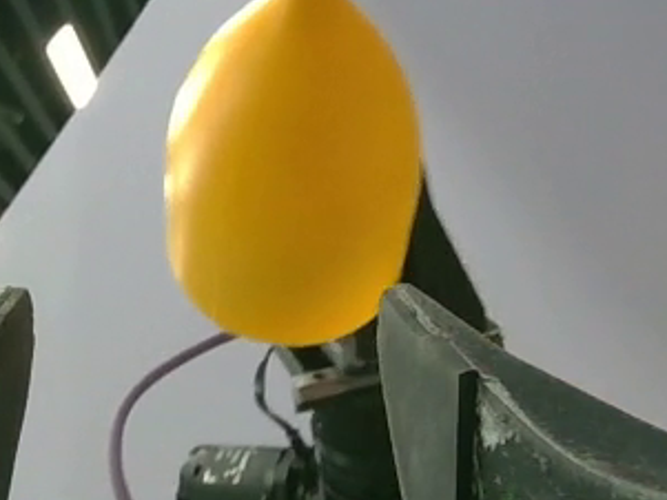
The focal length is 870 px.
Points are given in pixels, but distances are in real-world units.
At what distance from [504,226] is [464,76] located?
0.516ft

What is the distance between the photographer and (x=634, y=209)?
0.86 meters

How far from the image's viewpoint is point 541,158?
873mm

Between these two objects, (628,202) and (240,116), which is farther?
(628,202)

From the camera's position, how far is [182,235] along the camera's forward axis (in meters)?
0.26

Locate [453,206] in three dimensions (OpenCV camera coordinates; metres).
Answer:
(0.113, -0.043, 0.867)

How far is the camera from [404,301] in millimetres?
140

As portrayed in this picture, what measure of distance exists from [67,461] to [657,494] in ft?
2.75

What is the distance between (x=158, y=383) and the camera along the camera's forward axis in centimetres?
84.5

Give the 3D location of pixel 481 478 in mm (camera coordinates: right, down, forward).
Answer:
(16, 25, 100)

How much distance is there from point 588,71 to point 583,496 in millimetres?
868

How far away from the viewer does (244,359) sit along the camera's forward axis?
0.85 meters

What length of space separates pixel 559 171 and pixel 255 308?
0.66 metres

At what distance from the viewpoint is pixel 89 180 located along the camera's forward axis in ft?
2.90

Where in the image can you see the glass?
(291,169)

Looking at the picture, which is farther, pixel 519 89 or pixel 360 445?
pixel 519 89

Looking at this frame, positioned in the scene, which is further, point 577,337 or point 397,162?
point 577,337

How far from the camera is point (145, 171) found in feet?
2.90
